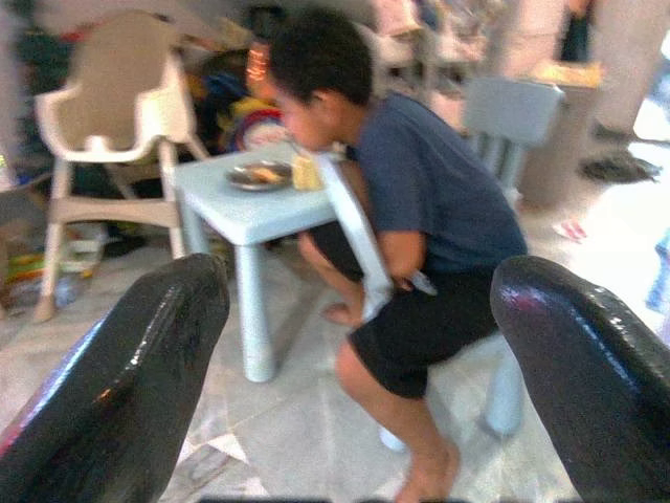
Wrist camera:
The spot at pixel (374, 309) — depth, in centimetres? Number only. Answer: 75.1
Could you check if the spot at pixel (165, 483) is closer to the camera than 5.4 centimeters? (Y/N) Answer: N
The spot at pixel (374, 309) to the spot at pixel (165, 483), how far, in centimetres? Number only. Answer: 68.5
